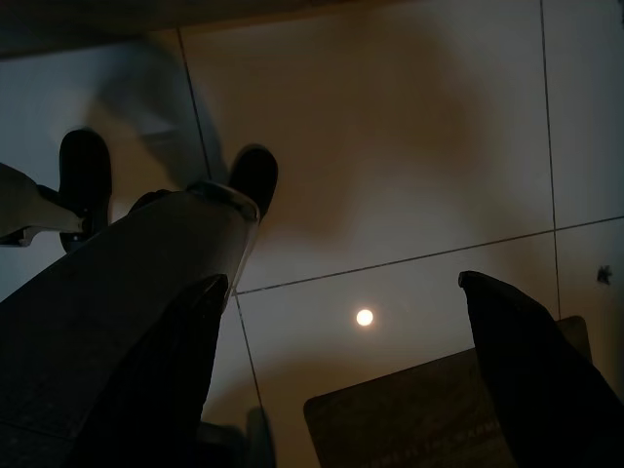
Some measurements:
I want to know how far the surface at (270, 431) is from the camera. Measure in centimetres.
69.0 centimetres.
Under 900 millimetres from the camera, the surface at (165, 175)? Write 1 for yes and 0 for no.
1
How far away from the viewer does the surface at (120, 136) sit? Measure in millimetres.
571 millimetres.
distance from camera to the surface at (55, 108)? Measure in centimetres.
55.4 centimetres.
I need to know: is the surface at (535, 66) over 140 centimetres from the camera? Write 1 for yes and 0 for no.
0
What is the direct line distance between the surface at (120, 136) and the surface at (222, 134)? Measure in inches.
5.8 inches.
